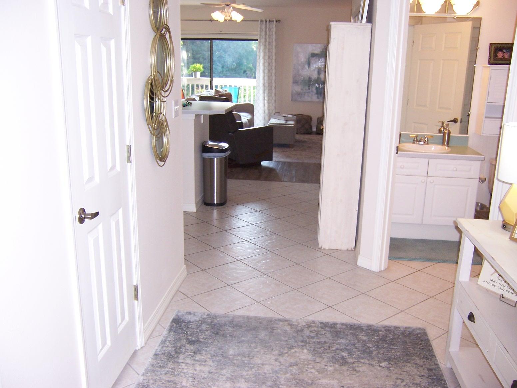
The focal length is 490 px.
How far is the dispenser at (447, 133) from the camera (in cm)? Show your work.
Endpoints: (447, 122), (446, 147)
True size ≈ 23.0 cm
Size in the image = √((447 − 446)² + (147 − 122)²) = 25 px
Depth = focal length × true size / size in the image = 490 × 23.0 / 25 = 450.8 cm
